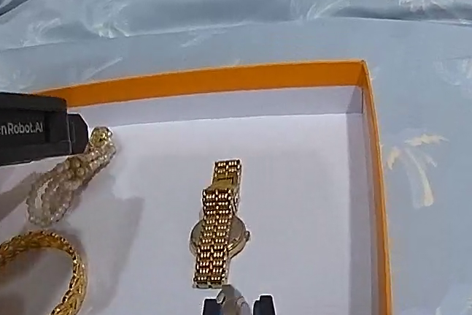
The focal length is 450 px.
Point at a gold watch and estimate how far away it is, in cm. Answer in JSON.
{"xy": [220, 224], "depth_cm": 18.0}
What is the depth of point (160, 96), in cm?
23.8
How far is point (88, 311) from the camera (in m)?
0.169
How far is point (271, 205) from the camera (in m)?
0.191
